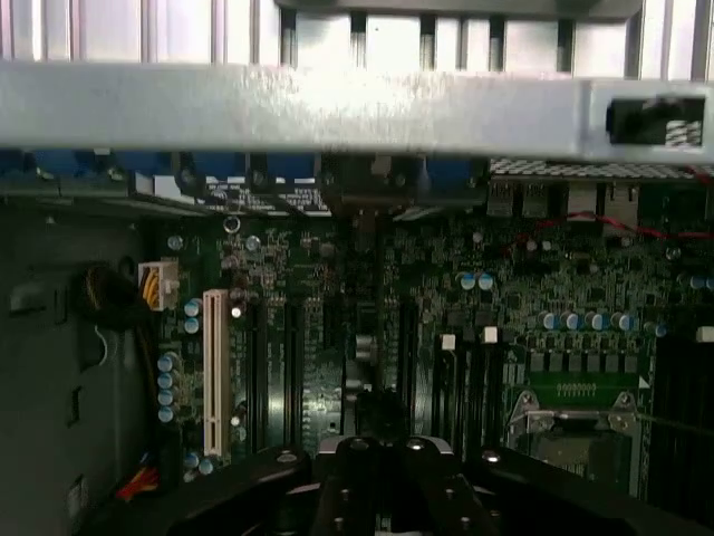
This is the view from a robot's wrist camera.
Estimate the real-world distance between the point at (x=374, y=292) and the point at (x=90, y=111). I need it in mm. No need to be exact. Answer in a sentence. I'd say 169 mm.
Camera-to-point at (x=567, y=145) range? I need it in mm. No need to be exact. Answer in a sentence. The camera is 86 mm from the point at (x=567, y=145).
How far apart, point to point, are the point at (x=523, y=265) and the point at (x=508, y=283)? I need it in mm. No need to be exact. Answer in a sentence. I get 13 mm.
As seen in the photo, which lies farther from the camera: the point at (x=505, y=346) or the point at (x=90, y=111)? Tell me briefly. The point at (x=505, y=346), I'd say.
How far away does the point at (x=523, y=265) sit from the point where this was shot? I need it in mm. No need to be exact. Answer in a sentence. It's about 236 mm away.
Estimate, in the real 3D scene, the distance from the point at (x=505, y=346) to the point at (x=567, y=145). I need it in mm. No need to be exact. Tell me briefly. Looks like 163 mm.
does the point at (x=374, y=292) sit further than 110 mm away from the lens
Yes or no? yes
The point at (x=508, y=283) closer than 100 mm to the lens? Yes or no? no
